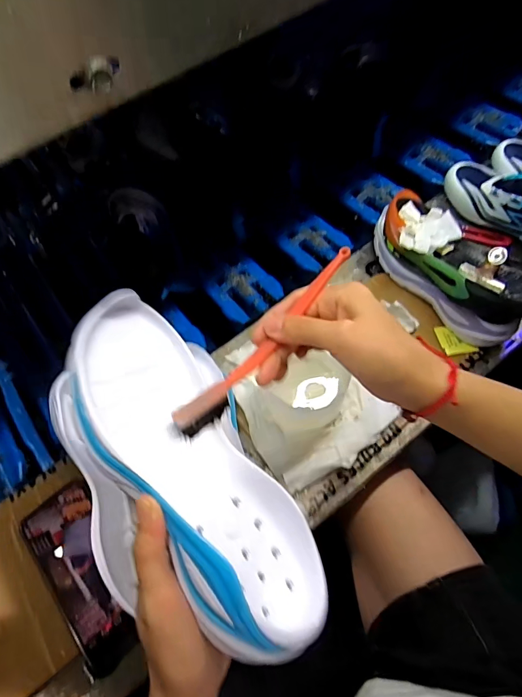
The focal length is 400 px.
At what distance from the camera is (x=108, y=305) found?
0.273m

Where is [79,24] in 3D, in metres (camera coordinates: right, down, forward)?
(-0.104, -0.186, 0.230)

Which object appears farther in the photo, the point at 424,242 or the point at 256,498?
the point at 424,242

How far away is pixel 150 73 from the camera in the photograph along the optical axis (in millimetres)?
277

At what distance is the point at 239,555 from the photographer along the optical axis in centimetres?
23.8

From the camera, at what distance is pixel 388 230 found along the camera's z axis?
20.67 inches

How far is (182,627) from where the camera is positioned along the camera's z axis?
0.687 feet

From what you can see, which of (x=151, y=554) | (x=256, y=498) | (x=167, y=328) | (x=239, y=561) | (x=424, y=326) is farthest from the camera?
(x=424, y=326)

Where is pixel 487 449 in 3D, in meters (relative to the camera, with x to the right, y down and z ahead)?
(0.160, 0.071, 0.283)

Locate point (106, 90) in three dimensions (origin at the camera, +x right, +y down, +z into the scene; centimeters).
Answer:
(-9.9, -16.5, 25.6)

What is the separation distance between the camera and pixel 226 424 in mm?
447

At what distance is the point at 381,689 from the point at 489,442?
9.72 inches

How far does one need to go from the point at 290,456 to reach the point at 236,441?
6.1cm

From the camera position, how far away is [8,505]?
1.455 ft

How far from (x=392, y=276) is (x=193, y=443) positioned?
1.275 feet

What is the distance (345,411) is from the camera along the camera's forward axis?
460 millimetres

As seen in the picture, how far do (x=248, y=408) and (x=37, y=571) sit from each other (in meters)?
0.270

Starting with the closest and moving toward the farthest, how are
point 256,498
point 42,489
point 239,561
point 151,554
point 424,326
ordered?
1. point 151,554
2. point 239,561
3. point 256,498
4. point 42,489
5. point 424,326

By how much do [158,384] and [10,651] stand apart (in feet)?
1.070

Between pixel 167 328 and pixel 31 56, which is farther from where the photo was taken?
pixel 167 328

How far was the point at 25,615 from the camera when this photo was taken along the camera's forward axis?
1.287 ft

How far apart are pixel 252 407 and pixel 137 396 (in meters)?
0.223

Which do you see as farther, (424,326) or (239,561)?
(424,326)
